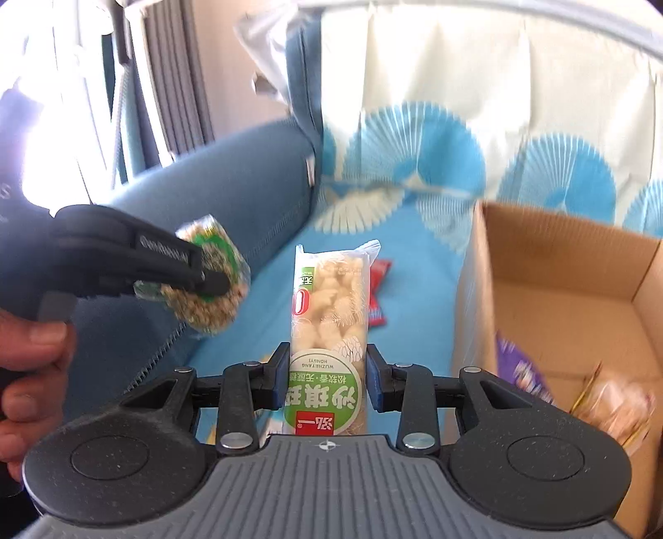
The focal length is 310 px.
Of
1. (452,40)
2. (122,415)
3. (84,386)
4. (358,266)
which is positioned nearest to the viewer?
(122,415)

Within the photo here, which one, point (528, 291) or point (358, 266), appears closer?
point (358, 266)

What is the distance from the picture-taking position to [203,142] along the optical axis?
0.876 metres

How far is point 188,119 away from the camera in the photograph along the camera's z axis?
2.582ft

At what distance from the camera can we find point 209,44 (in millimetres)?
703

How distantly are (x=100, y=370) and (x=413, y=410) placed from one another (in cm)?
26.9

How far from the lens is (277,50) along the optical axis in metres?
0.538

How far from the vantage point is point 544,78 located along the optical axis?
0.363 meters

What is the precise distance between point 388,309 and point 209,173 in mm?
285

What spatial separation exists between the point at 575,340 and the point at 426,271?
0.721 ft

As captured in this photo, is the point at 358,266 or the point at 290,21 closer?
the point at 358,266

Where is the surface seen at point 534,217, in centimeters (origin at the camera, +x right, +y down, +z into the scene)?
(22.3, -6.4, 27.5)

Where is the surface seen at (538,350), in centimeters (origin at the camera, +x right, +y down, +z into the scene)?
(21.1, 7.3, 25.2)

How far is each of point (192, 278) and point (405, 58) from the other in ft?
1.752

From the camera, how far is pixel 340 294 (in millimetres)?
135

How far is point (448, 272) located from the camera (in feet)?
1.321

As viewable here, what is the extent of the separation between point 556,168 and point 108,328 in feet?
2.232

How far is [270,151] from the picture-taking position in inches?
18.52

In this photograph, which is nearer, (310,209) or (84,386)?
(84,386)

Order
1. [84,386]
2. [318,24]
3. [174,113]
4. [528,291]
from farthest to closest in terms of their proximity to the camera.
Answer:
[174,113] → [318,24] → [528,291] → [84,386]

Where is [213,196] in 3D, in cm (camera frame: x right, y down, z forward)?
(-13.9, -9.8, 35.1)

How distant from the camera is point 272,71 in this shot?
1.835 ft

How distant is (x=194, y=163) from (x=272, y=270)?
0.193 meters
